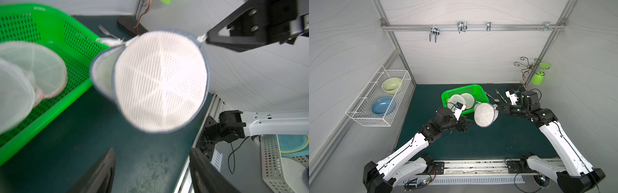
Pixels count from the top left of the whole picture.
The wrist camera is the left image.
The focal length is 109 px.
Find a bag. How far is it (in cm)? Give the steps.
Pixel: (160, 80)
Endpoints: (135, 36), (177, 129)
Size in the image = √((177 − 135)² + (129 − 36)²) = 102 px
Actual size ≈ 14.0 cm
Distance = focal length × actual size ÷ size in the image = 109 × 14.0 ÷ 102 = 15.0 cm
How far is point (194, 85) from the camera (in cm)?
15.0
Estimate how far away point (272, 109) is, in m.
0.557
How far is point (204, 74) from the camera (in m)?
0.150
